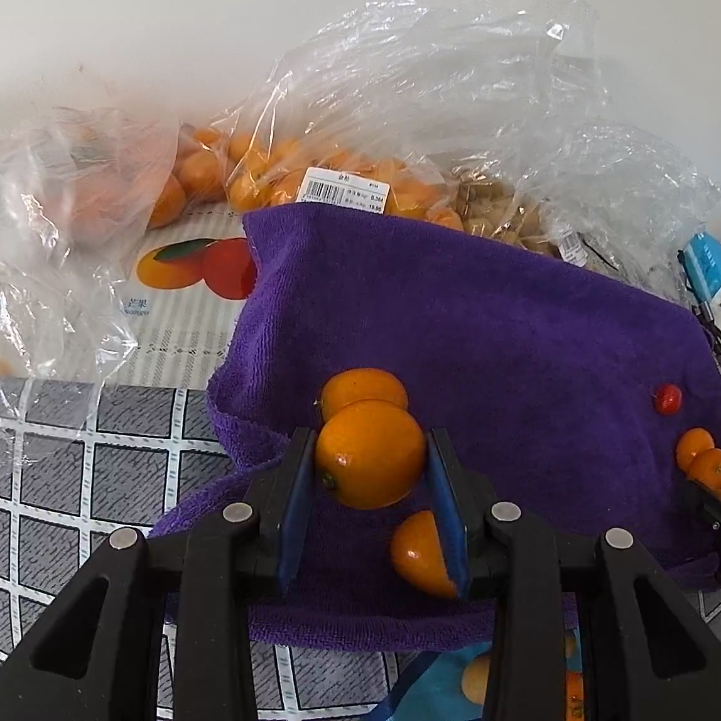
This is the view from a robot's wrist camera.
[request] Quick one: is the small orange fruit seen at column 370, row 449 under 2 inches wide? Yes or no?
[reply] Yes
[request] Which of the smooth orange seen at column 367, row 382 and the small orange fruit seen at column 370, row 449 is at the greater distance from the camera?
[reply] The smooth orange
[request] Quick one: depth of the purple towel? Round it.
[reply] About 9 inches
